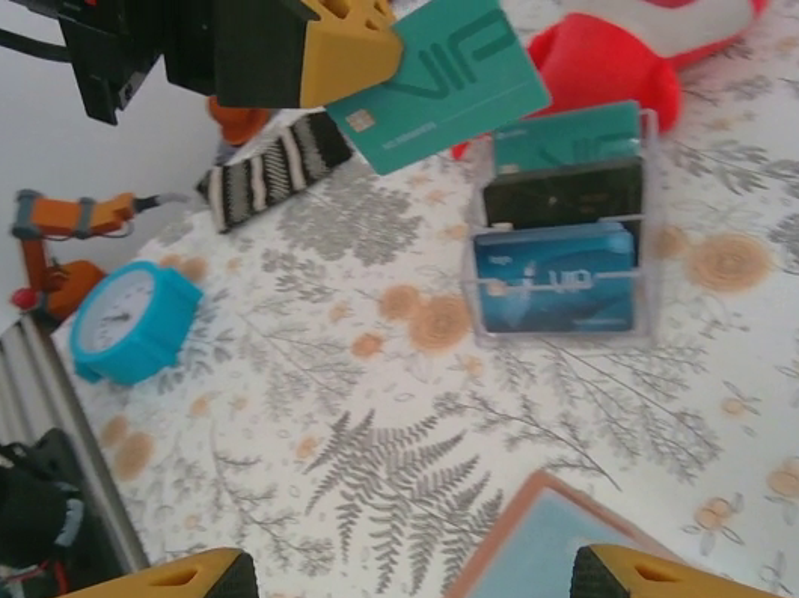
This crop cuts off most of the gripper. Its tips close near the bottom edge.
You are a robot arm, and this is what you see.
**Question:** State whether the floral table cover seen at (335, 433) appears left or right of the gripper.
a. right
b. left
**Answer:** b. left

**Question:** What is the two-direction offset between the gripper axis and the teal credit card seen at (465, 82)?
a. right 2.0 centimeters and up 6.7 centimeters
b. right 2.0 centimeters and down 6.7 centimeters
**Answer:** a. right 2.0 centimeters and up 6.7 centimeters

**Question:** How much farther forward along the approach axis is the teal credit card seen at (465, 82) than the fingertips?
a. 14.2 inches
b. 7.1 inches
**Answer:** b. 7.1 inches

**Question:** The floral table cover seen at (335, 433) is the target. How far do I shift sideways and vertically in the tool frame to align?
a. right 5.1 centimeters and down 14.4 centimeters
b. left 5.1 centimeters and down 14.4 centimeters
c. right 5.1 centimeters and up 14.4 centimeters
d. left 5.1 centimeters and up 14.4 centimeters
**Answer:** b. left 5.1 centimeters and down 14.4 centimeters

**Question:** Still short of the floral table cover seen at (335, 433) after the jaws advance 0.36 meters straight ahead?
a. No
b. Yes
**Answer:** a. No

